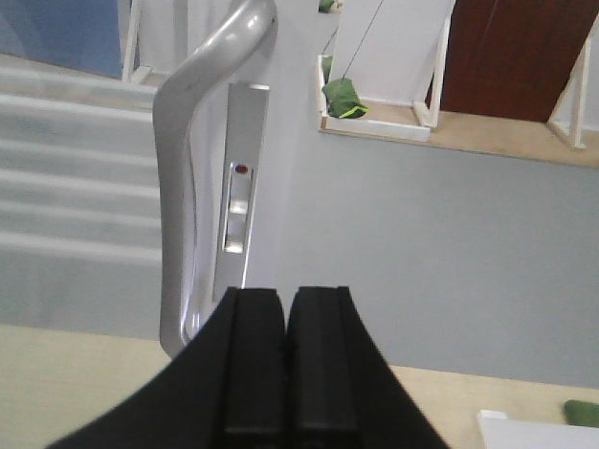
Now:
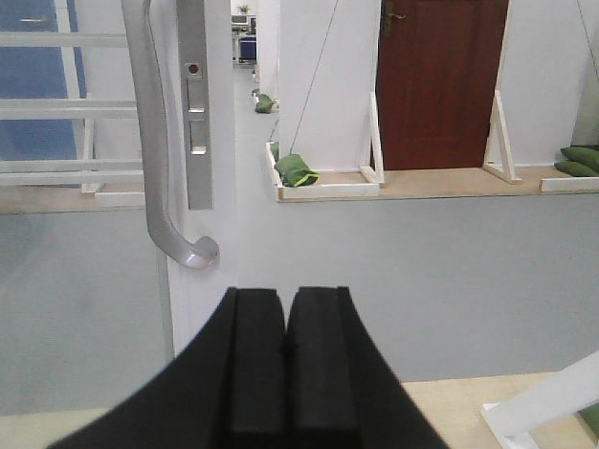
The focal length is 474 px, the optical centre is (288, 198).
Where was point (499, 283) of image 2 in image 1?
[532, 270]
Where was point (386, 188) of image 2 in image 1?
[436, 133]
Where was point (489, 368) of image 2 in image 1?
[499, 365]
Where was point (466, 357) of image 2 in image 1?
[478, 349]
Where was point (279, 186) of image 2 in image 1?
[324, 114]
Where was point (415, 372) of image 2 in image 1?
[422, 355]
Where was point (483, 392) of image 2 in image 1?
[487, 393]
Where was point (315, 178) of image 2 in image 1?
[363, 112]
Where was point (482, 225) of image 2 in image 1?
[530, 197]
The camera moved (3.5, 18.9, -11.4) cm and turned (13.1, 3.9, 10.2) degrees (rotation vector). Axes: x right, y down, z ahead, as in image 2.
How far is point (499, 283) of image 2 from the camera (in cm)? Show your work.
In image 1: (532, 270)
Lens distortion: small
Without the rotation = (532, 270) rotated by (-13.1, -3.9, -10.2) degrees = (522, 338)
Disparity in y = 338 - 283 = 55 px
Pixels from centre = 338 - 198 = 140 px
Depth = (focal length * move down - pixels from centre * move ahead) / disparity = (474 * 18.9 - 140 * (-11.4)) / 55 = (8958.6 - (-1596)) / 55 = 10554.6 / 55 = 191.9 cm
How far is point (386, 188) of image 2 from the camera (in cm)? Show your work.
In image 1: (436, 133)
Lens distortion: small
Without the rotation = (436, 133) rotated by (-13.1, -3.9, -10.2) degrees = (396, 220)
Disparity in y = 220 - 188 = 32 px
Pixels from centre = 220 - 198 = 22 px
Depth = (focal length * move down - pixels from centre * move ahead) / disparity = (474 * 18.9 - 22 * (-11.4)) / 32 = (8958.6 - (-250.8)) / 32 = 9209.4 / 32 = 287.8 cm
